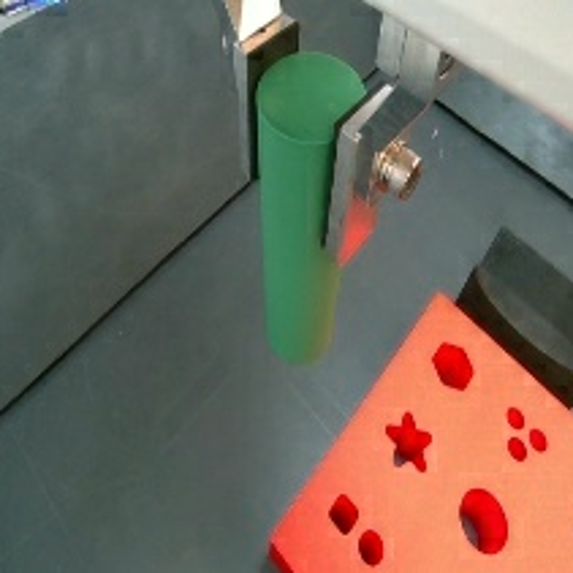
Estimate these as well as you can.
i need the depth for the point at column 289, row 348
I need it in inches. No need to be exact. approximately 7in
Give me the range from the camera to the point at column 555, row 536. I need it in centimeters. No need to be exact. approximately 31cm
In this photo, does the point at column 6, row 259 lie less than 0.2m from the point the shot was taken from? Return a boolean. false
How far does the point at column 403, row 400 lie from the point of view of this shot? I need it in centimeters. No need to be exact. approximately 35cm
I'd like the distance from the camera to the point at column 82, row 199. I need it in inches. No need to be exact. approximately 16in
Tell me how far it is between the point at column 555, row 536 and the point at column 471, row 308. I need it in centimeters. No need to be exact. approximately 15cm
